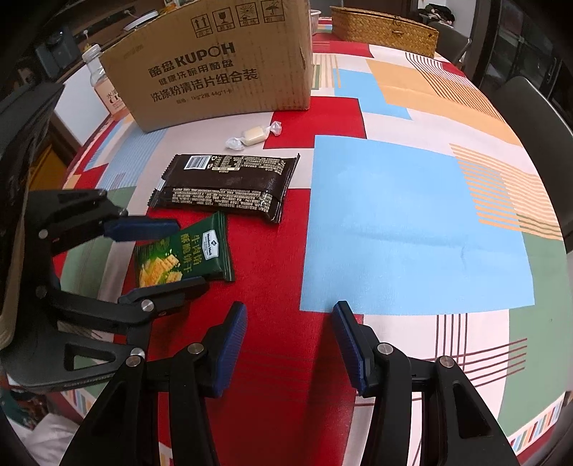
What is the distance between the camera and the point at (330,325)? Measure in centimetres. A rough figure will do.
12 cm
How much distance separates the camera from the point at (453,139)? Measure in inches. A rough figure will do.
7 in
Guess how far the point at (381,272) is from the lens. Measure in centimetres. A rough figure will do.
13 cm
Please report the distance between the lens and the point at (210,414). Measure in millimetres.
106 mm
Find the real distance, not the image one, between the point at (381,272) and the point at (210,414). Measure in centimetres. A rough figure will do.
15 cm
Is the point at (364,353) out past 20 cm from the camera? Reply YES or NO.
NO
